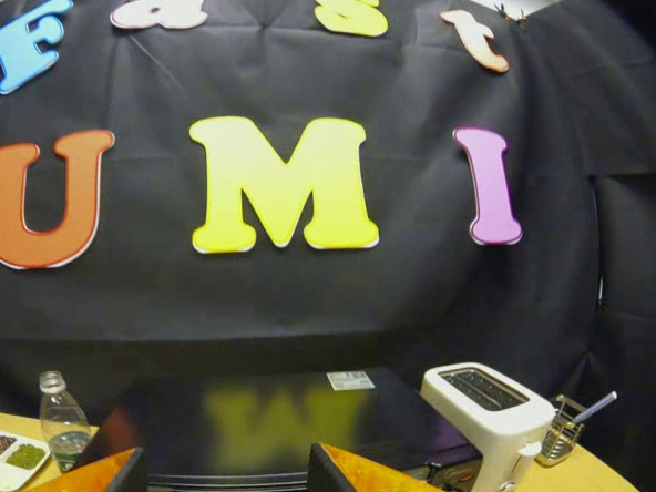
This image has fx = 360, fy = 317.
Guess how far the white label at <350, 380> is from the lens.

346 mm

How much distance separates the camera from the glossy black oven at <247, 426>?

241 mm

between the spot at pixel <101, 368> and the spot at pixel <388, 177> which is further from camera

the spot at pixel <388, 177>

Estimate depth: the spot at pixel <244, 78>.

602 mm

